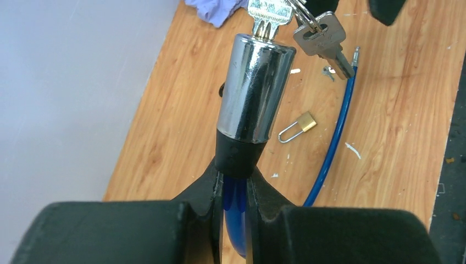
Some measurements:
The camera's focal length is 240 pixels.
Query: In a Cartesian frame with y pointing up over the image, would subtracting the y of the key @ column 271, row 12 from the y of the chrome cylinder @ column 261, row 60 give a positive or negative number?
Result: negative
Query: If the gripper ignored the item closer to the image's top edge, which of the chrome cylinder @ column 261, row 60 or the key @ column 271, row 12 would it pick?
Result: the chrome cylinder
